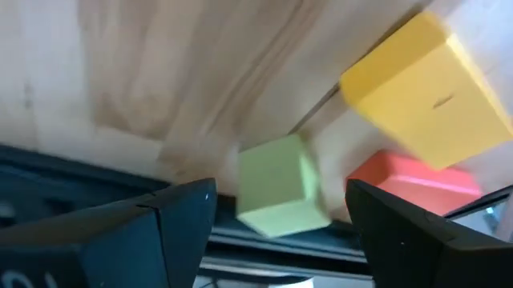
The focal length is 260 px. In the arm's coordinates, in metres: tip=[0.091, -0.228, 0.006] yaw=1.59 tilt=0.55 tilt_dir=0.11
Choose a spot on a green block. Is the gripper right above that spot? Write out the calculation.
Green block: at (280, 186)
Spot straight below the gripper: (283, 192)
Gap right in the image ≈ -0.001 m
Gap up in the image ≈ 0.005 m
Image right, in the arm's axes = (cos(yaw), sin(yaw)) = (cos(1.59), sin(1.59)) = (-0.019, 1.000)
Image up, in the arm's axes = (-sin(yaw), cos(yaw)) = (-1.000, -0.019)
Move = gap right × image right + gap up × image up = -0.001 × (-0.019, 1.000) + 0.005 × (-1.000, -0.019) = (-0.005, -0.001) m
Target = tip + move = (0.091, -0.228) + (-0.005, -0.001) = (0.086, -0.229) m
Distance to move = √((-0.005)² + (-0.001)²) = 0.005 m
Lined up (within 0.02 m)? 0.005 < 0.02, so yes
